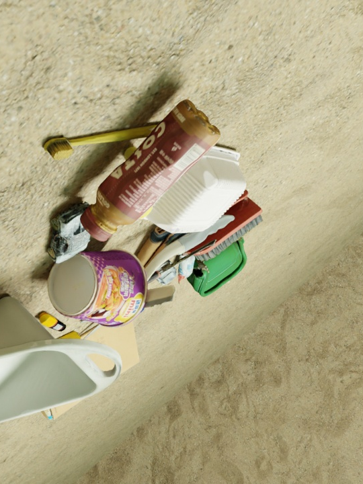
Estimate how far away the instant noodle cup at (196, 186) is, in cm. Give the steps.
Edges: (161, 228), (239, 153)
True size: about 15.2 cm
Size in the image = sqrt((239 - 161)^2 + (228 - 153)^2) = 108 px
Focal length: about 620 px
Distance = focal length * true size / size in the image = 620 * 15.2 / 108 = 87.3 cm
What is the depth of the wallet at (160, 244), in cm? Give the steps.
Edges: (143, 266), (182, 233)
True size: about 8.2 cm
Size in the image = sqrt((182 - 143)^2 + (266 - 233)^2) = 51 px
Distance = focal length * true size / size in the image = 620 * 8.2 / 51 = 99.7 cm
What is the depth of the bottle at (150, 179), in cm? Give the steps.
Edges: (88, 232), (205, 114)
True size: about 17.8 cm
Size in the image = sqrt((205 - 88)^2 + (232 - 114)^2) = 166 px
Distance = focal length * true size / size in the image = 620 * 17.8 / 166 = 66.5 cm
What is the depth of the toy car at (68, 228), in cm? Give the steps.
Edges: (69, 206), (69, 258)
True size: about 6.3 cm
Size in the image = 258 - 206 = 52 px
Distance = focal length * true size / size in the image = 620 * 6.3 / 52 = 75.1 cm
